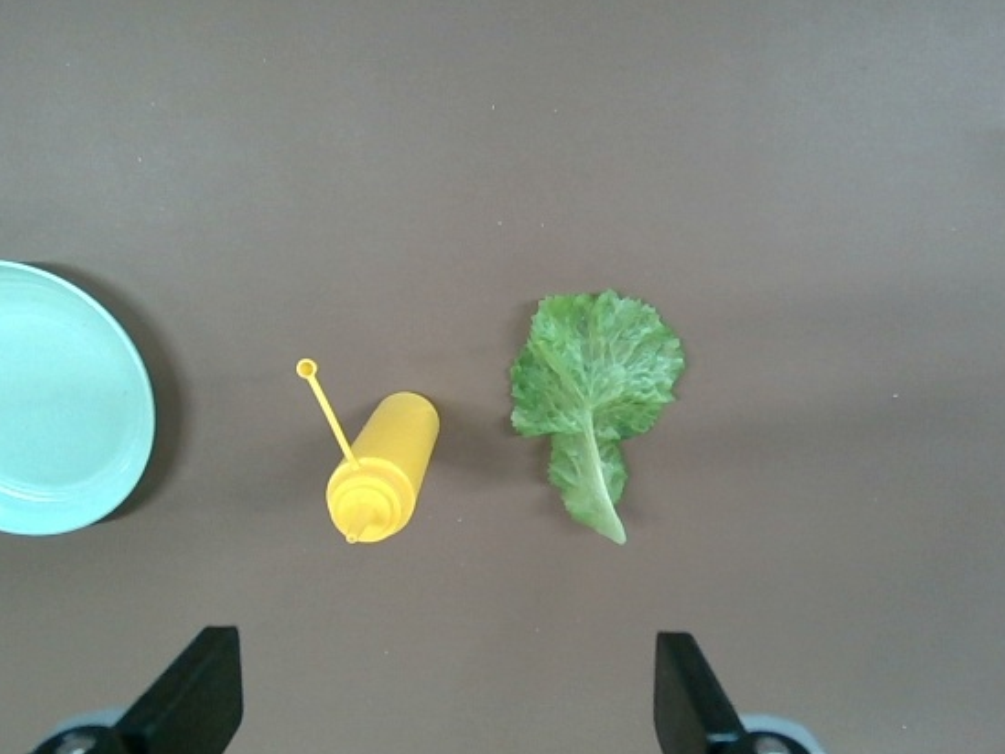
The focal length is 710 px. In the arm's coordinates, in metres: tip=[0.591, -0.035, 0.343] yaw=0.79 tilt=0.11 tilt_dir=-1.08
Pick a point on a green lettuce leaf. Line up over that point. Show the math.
Green lettuce leaf: pixel (599, 365)
Spot straight below the gripper: (495, 368)
Error right in the image ≈ 0.071 m
Error up in the image ≈ 0.005 m
Image right, in the arm's axes = (cos(yaw), sin(yaw)) = (cos(0.79), sin(0.79)) = (0.704, 0.710)
Image up, in the arm's axes = (-sin(yaw), cos(yaw)) = (-0.710, 0.704)
Move = error right · image right + error up · image up = 0.071 · (0.704, 0.710) + 0.005 · (-0.710, 0.704) = (0.046, 0.054) m
Target = tip + move = (0.591, -0.035) + (0.046, 0.054) = (0.637, 0.019) m
Length of the move = √(0.046² + 0.054²) = 0.071 m
Already lined up (within 0.02 m)? 0.071 ≥ 0.02, so no
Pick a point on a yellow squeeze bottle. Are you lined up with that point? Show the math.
Yellow squeeze bottle: pixel (372, 493)
Spot straight below the gripper: (495, 368)
Error right in the image ≈ -0.059 m
Error up in the image ≈ -0.036 m
Image right, in the arm's axes = (cos(yaw), sin(yaw)) = (cos(0.79), sin(0.79)) = (0.704, 0.710)
Image up, in the arm's axes = (-sin(yaw), cos(yaw)) = (-0.710, 0.704)
Move = error right · image right + error up · image up = -0.059 · (0.704, 0.710) + (-0.036) · (-0.710, 0.704) = (-0.016, -0.067) m
Target = tip + move = (0.591, -0.035) + (-0.016, -0.067) = (0.575, -0.102) m
Length of the move = √((-0.016)² + (-0.067)²) = 0.069 m
Lined up (within 0.02 m)? 0.069 ≥ 0.02, so no
